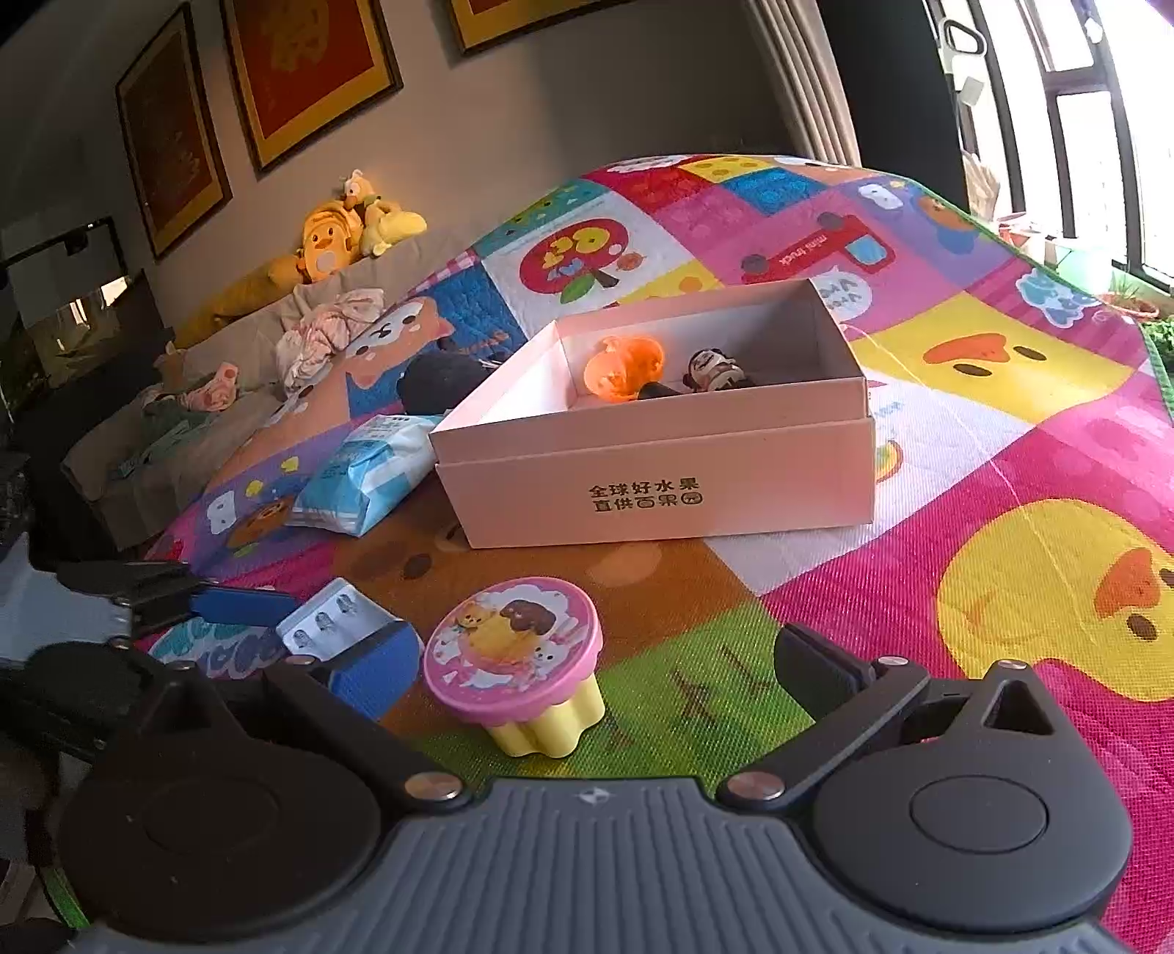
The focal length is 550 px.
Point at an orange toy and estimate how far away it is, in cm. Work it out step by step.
Pixel: (625, 365)
Edges: (584, 370), (662, 368)
Size in pixels = √((662 − 584)² + (370 − 368)²) = 78 px
Real size ≈ 5.8 cm
Distance = focal length × real size ÷ size in pixels = 550 × 5.8 ÷ 78 = 40.9 cm
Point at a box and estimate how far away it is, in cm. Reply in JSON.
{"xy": [540, 461], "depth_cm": 24.2}
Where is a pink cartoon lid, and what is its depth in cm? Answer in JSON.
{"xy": [515, 650], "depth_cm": 15.1}
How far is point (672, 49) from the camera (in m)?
1.075
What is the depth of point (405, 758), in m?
0.062
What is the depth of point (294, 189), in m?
1.496
